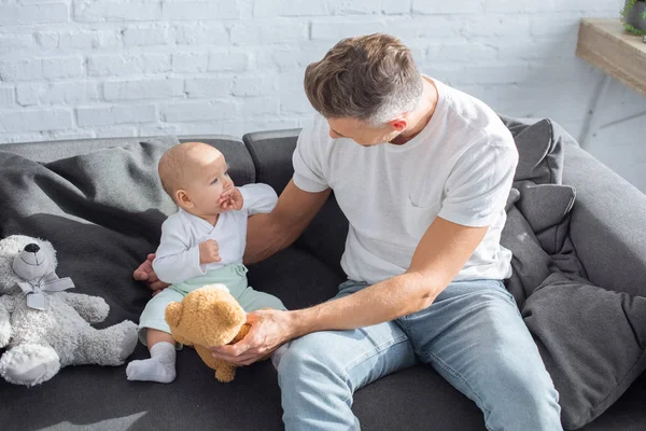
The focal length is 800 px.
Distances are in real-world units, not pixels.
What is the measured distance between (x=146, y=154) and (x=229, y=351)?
0.79 meters

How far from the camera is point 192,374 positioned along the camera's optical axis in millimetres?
1800

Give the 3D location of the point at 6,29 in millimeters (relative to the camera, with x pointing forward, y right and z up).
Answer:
(2594, -1022, 601)

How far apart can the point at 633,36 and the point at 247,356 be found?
2047 mm

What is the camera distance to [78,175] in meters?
2.10

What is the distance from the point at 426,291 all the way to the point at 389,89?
0.43 meters

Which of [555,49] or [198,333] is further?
[555,49]

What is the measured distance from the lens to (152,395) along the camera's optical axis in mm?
1726

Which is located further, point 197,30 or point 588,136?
point 588,136

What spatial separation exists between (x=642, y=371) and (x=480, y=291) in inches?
15.2

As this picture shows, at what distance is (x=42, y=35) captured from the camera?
264 centimetres

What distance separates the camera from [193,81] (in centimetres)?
285

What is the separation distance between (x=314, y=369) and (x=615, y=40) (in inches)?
76.0

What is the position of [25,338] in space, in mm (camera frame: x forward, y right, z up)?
(1701, -632, -262)

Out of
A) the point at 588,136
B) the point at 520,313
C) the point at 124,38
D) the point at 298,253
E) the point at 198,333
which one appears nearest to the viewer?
the point at 198,333

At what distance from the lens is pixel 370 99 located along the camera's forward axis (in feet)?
5.20

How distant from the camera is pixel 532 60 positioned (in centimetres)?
317

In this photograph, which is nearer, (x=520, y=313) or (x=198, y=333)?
(x=198, y=333)

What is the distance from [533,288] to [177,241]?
887mm

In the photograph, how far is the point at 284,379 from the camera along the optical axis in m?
1.65

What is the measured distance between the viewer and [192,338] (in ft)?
5.33

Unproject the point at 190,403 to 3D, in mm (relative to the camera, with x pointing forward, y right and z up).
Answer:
(1715, -284, -402)

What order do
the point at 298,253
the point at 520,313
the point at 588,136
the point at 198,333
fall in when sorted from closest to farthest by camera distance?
the point at 198,333 → the point at 520,313 → the point at 298,253 → the point at 588,136
